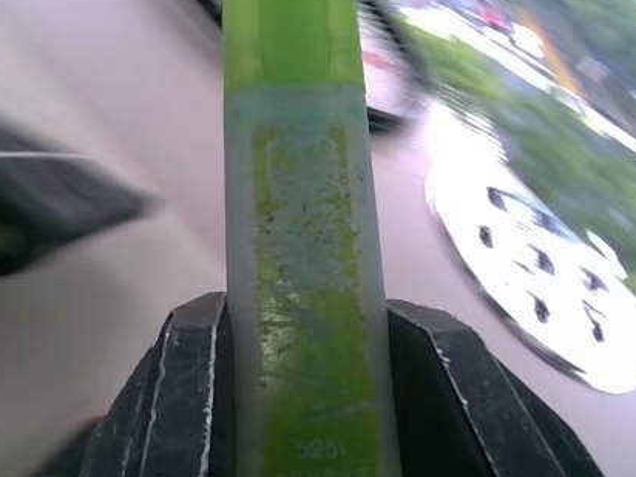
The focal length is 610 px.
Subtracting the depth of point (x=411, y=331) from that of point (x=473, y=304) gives 31.6 centimetres.
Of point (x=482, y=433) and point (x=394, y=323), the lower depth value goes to point (x=482, y=433).
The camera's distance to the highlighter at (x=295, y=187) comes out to 9.6 centimetres.
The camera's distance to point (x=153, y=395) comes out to 6.6 centimetres.
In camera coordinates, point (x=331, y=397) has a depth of 8.5 centimetres.
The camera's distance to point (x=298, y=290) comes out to 9.0 centimetres.
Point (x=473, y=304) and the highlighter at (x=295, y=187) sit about 32.4 centimetres from each other.
